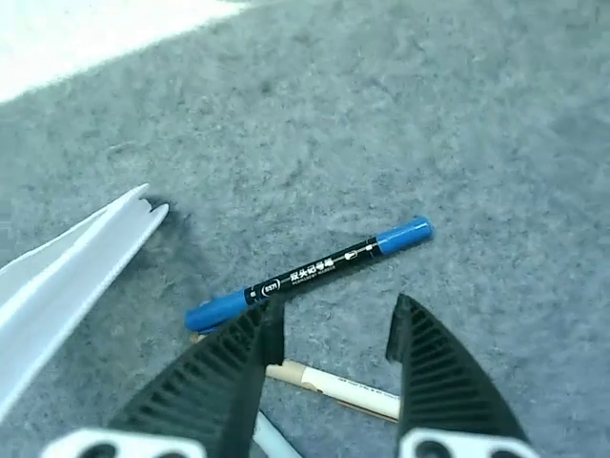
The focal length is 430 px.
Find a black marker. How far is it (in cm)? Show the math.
Location: (310, 272)
Edge pixels: (186, 326), (430, 223)
Size in pixels = √((430 - 186)² + (326 - 223)²) = 265 px
Real size ≈ 14.1 cm
Distance from the camera = focal length · real size / size in pixels = 430 · 14.1 / 265 = 22.9 cm
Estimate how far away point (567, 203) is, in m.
0.19
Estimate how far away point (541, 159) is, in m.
0.19
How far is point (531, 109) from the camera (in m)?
0.19
